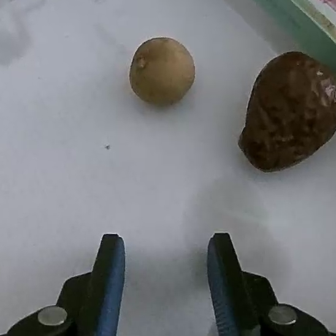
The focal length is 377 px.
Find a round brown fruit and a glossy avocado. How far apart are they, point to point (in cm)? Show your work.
Round brown fruit: pixel (162, 70), depth ≈ 13.7 cm
Glossy avocado: pixel (290, 110), depth ≈ 12.0 cm
Offset in the image plane ≈ 4.5 cm
Depth offset = 13.7 - 12.0 = 1.7 cm
Distance = √(offset in the image plane² + depth offset²) = √(4.5² + 1.7²) = 4.8 cm
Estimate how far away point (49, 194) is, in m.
0.145
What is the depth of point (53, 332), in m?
0.072
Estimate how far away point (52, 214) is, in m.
0.142
